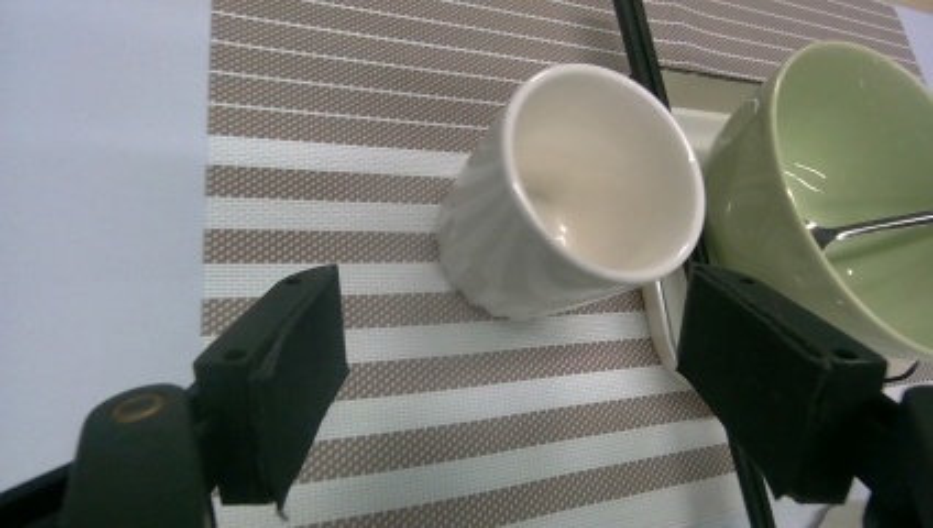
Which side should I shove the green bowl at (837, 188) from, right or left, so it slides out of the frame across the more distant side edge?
right

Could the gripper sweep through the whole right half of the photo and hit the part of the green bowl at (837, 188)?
yes

